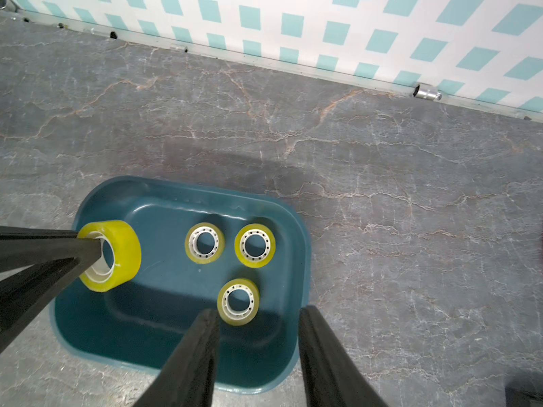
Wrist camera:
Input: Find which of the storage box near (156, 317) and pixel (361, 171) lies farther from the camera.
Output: pixel (361, 171)
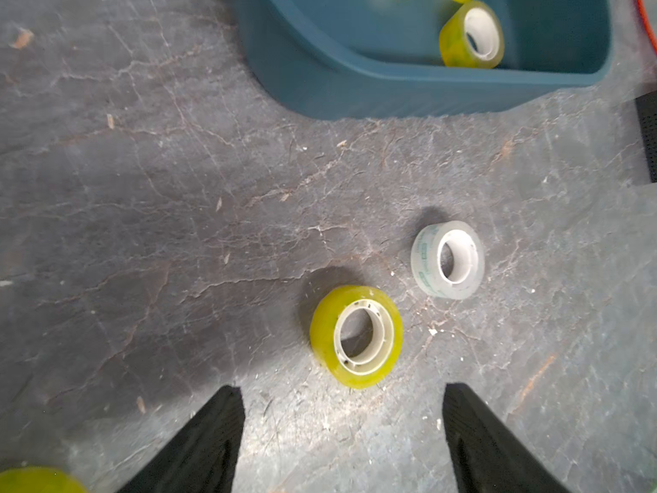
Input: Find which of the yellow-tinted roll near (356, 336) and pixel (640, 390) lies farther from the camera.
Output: pixel (640, 390)
